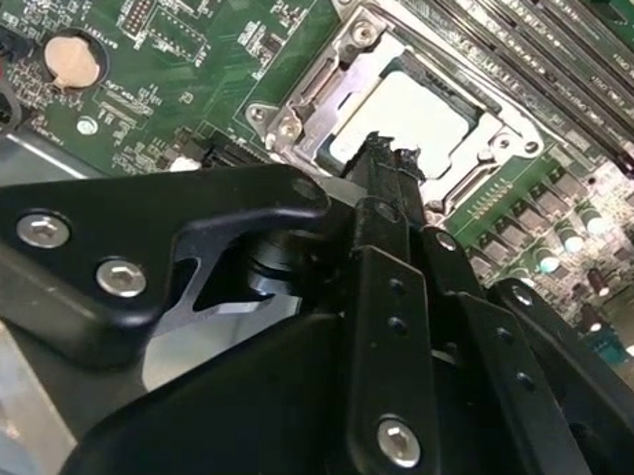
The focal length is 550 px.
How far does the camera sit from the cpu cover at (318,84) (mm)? 196 mm
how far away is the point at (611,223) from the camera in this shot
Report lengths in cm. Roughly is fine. 23 cm
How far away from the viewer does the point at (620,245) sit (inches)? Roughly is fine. 9 in
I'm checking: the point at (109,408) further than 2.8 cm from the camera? yes
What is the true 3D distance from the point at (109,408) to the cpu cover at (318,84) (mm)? 152 mm
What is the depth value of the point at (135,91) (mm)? 211 mm
